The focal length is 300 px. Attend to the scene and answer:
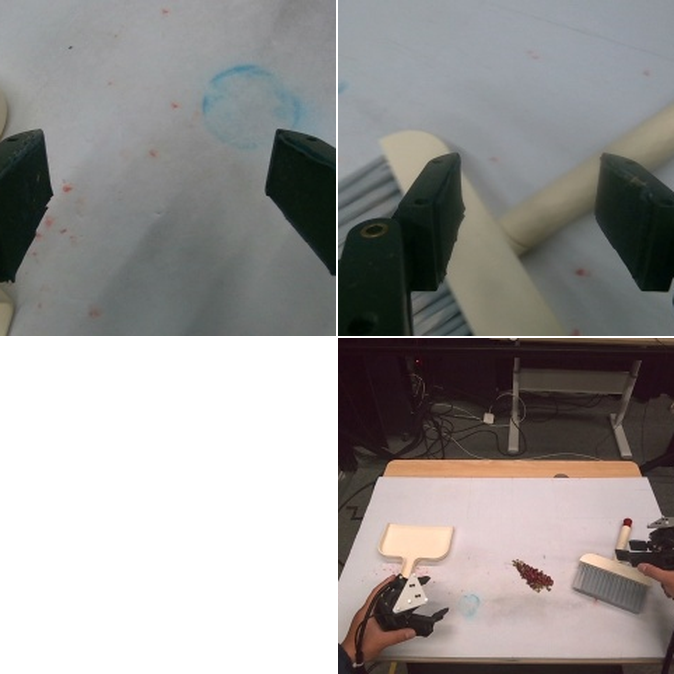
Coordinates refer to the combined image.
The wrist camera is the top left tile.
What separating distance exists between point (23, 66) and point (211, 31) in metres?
0.12

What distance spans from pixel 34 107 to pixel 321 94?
0.502ft

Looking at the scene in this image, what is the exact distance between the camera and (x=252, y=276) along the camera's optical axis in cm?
12.2

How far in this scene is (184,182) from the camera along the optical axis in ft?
0.46

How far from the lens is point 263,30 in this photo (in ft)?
0.56

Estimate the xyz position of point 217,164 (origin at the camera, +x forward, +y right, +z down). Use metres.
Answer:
(0.143, 0.023, -0.002)

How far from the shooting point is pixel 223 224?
0.13 m

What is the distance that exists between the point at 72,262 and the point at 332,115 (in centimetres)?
13.6

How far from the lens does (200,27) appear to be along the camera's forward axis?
179mm

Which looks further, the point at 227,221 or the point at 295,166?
the point at 227,221

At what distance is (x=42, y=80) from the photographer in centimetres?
18.1

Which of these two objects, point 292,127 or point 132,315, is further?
point 292,127

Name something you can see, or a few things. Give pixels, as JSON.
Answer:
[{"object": "faint blue ring", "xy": [251, 107]}]

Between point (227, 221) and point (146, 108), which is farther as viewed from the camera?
point (146, 108)

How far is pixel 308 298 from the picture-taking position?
0.382 feet

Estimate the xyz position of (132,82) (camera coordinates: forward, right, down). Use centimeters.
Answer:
(17.0, -2.0, -4.9)

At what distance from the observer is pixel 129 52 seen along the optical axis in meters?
0.18

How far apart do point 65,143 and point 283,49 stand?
0.13 m
